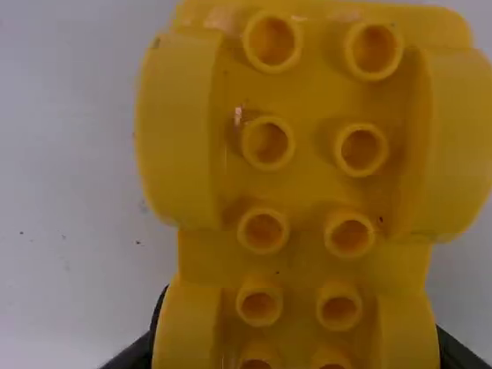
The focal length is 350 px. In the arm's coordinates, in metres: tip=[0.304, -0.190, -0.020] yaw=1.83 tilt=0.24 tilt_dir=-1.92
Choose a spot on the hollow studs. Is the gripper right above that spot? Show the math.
Hollow studs: pixel (269, 143)
Spot straight below the gripper: (291, 331)
Gap right in the image ≈ -0.001 m
Gap up in the image ≈ 0.053 m
Image right, in the arm's axes = (cos(yaw), sin(yaw)) = (cos(1.83), sin(1.83)) = (-0.256, 0.967)
Image up, in the arm's axes = (-sin(yaw), cos(yaw)) = (-0.967, -0.256)
Move = gap right × image right + gap up × image up = -0.001 × (-0.256, 0.967) + 0.053 × (-0.967, -0.256) = (-0.051, -0.015) m
Goal = tip + move = (0.304, -0.190) + (-0.051, -0.015) = (0.253, -0.205) m
Distance to move = √((-0.051)² + (-0.015)²) = 0.053 m
Lined up (within 0.02 m)? 0.053 ≥ 0.02, so no
